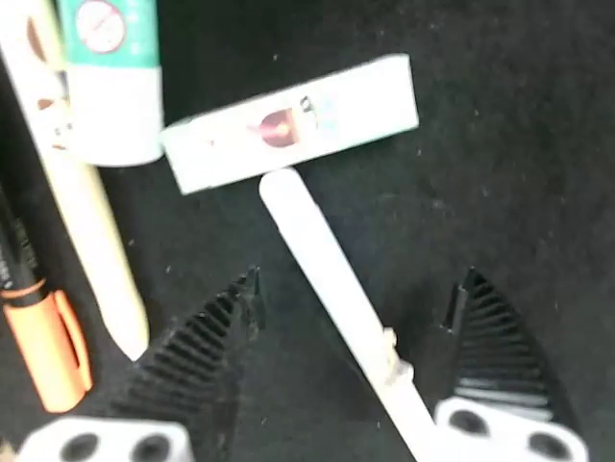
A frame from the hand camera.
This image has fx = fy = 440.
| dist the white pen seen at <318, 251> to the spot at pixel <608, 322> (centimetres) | 11.2 |
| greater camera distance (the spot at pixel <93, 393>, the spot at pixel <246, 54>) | spot at pixel <93, 393> |
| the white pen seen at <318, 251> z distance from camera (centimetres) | 12.6 |
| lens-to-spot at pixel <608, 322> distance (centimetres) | 15.5 |
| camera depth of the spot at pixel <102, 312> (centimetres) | 13.1 |
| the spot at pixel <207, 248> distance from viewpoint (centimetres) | 13.2 |
